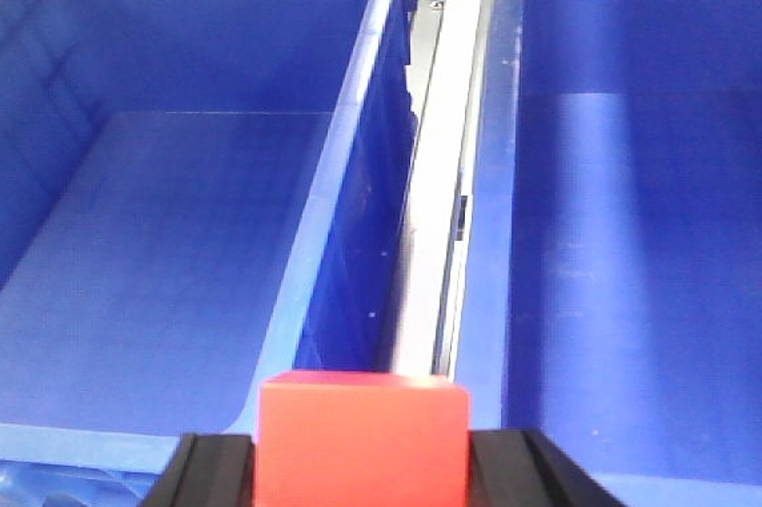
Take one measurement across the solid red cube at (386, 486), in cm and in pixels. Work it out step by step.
Physical size ~ 3.2 cm
Edge pixels: (253, 482), (466, 489)
Size in the image = sqrt((466 - 253)**2 + (489 - 482)**2) = 213 px
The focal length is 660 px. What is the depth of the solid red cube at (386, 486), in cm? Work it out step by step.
Depth = focal length * physical size / size in the image = 660 * 3.2 / 213 = 9.9 cm
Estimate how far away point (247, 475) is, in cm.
10.0
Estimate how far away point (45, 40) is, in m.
0.56
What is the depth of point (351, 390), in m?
0.10
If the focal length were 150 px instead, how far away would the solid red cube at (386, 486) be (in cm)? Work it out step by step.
Depth = focal length * physical size / size in the image = 150 * 3.2 / 213 = 2.3 cm
